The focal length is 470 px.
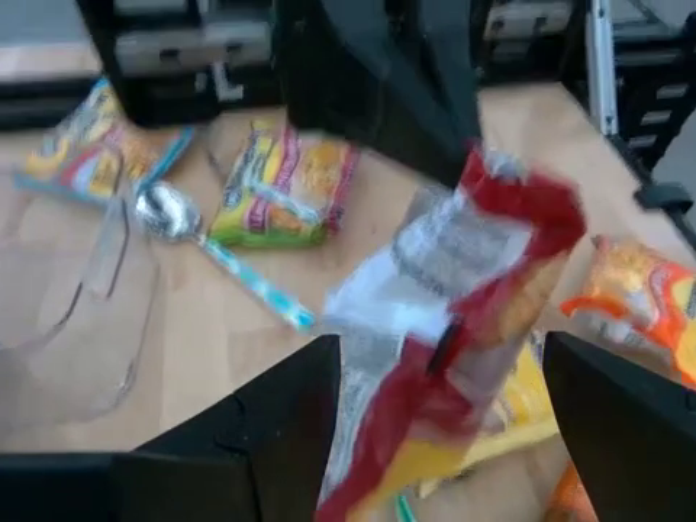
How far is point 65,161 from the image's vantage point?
1.445 feet

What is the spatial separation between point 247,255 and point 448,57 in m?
0.300

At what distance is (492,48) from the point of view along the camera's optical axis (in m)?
0.562

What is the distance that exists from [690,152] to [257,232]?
1.960 metres

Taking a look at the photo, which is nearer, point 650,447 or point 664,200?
point 650,447

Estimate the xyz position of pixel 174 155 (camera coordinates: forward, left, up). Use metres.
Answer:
(0.462, 0.162, 0.099)

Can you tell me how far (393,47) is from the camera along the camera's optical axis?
14.0cm

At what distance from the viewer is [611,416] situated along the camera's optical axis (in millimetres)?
75

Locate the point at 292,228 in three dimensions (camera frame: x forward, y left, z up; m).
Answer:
(0.397, 0.045, 0.027)

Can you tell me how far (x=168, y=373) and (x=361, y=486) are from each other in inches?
10.20

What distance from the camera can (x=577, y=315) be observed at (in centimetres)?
32.2

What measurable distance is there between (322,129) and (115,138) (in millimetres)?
350

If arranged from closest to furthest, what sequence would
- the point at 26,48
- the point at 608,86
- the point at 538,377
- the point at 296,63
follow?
the point at 296,63, the point at 538,377, the point at 608,86, the point at 26,48

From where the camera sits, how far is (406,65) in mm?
137

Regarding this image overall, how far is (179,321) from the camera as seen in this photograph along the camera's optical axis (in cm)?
37.4

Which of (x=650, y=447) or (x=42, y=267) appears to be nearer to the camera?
(x=650, y=447)

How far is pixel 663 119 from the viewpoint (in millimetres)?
628

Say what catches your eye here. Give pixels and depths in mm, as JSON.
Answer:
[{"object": "orange ramen packet", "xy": [647, 296], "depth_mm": 300}]
